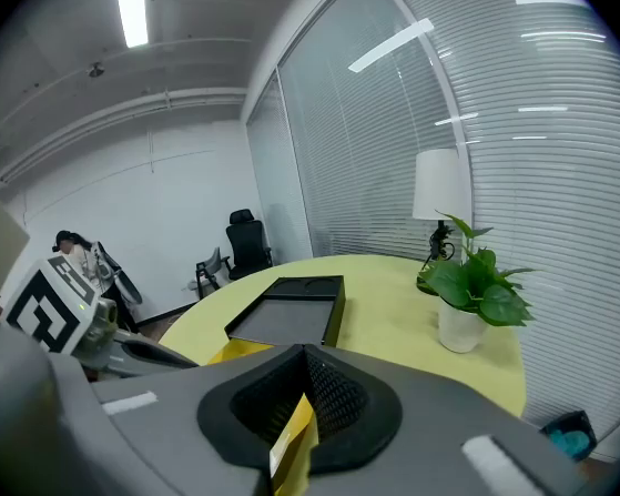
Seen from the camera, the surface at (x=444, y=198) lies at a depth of 0.342 meters.
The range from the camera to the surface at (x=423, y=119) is 0.512 meters.
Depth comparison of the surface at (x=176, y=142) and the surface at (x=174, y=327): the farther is the surface at (x=176, y=142).
